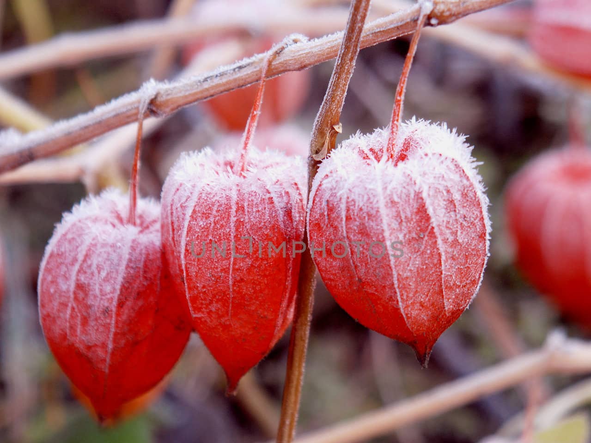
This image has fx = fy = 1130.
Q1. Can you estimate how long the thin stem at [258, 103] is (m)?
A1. Approx. 0.032 m

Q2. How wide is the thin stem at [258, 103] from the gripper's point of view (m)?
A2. Approx. 0.002 m

